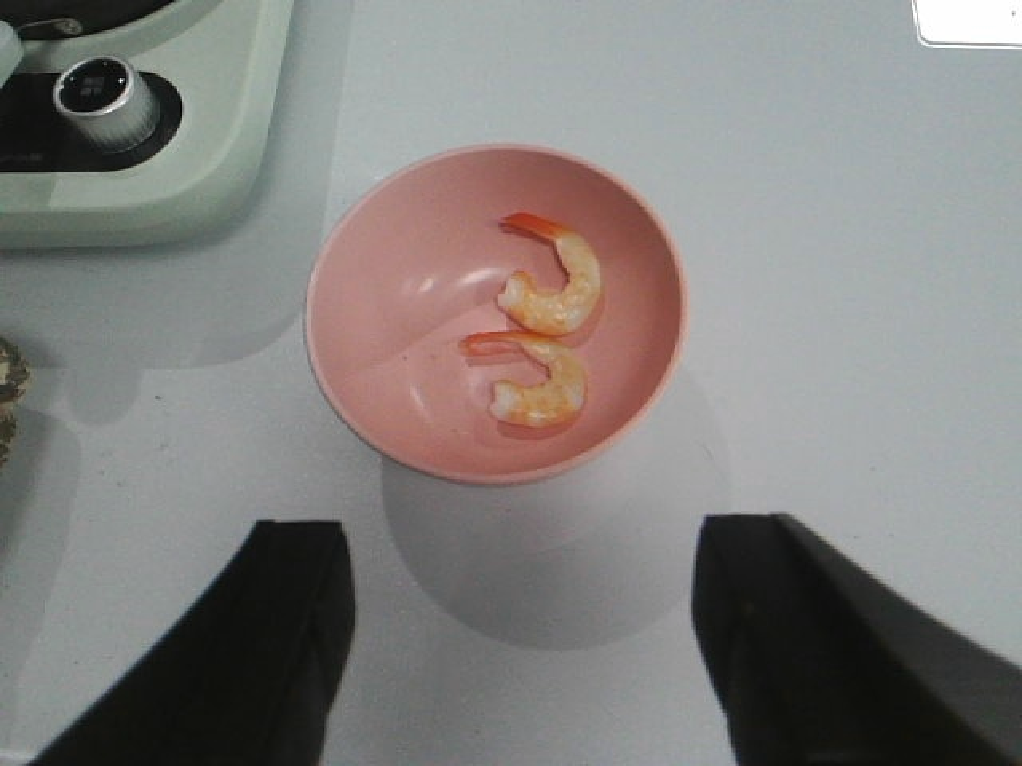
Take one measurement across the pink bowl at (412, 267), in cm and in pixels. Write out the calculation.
Actual size ≈ 13.1 cm
Edges: (307, 314), (685, 314)
Size in the image = 685 - 307 = 378 px
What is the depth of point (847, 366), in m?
0.32
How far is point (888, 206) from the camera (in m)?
0.35
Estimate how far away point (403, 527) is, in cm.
30.5
